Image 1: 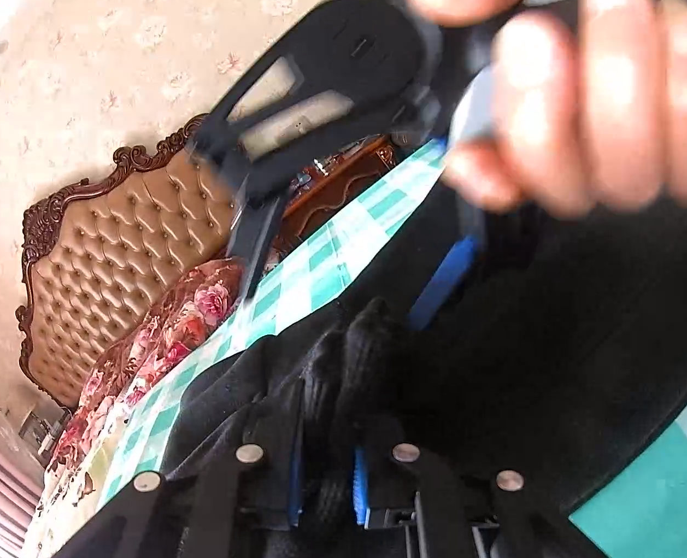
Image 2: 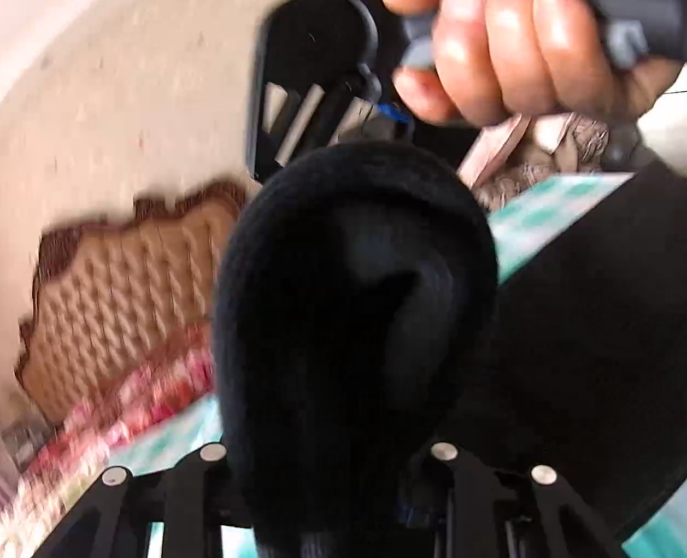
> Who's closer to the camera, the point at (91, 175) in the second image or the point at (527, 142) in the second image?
The point at (527, 142) in the second image.
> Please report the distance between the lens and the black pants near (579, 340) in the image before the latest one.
About 0.124 m.
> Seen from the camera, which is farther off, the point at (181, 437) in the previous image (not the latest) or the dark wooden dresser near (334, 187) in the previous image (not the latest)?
The dark wooden dresser near (334, 187) in the previous image (not the latest).
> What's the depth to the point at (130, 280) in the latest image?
About 1.419 m.
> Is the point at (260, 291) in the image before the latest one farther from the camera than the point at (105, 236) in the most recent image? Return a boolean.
False
